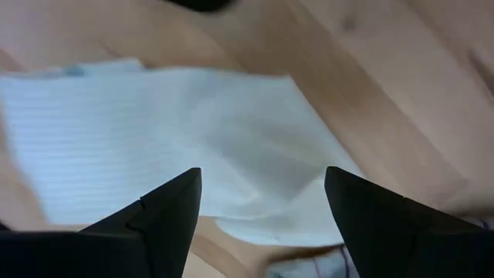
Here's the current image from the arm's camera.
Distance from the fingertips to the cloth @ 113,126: 112 millimetres.
